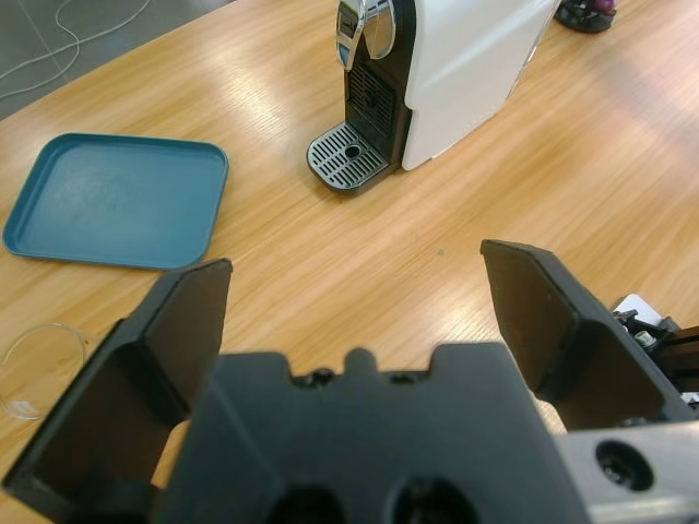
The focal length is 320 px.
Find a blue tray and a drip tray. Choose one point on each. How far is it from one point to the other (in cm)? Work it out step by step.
Blue tray: at (105, 199), depth ≈ 38.4 cm
Drip tray: at (345, 163), depth ≈ 38.1 cm
Offset in the image plane ≈ 29.0 cm
Depth offset = 38.4 - 38.1 = 0.3 cm
Straight-line distance = sqrt(offset in the image plane^2 + depth offset^2) = sqrt(29.0^2 + 0.3^2) = 29.0 cm
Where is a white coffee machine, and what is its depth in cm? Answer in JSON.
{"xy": [433, 66], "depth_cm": 27.4}
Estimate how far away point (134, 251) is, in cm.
36.4
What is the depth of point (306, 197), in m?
0.395
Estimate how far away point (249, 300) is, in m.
0.352
